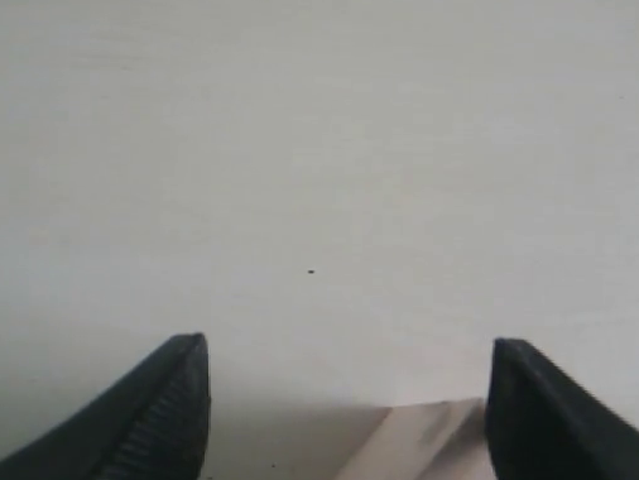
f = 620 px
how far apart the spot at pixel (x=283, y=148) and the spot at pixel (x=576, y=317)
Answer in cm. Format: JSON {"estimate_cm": 12.3}
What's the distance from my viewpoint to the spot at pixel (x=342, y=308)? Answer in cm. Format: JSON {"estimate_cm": 21.4}
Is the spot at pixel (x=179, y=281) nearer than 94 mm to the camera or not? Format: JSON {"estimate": false}
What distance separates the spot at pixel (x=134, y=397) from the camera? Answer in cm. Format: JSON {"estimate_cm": 9.3}
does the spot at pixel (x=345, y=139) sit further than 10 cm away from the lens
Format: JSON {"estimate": true}
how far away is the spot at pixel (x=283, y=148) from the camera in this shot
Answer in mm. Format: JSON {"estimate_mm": 228}
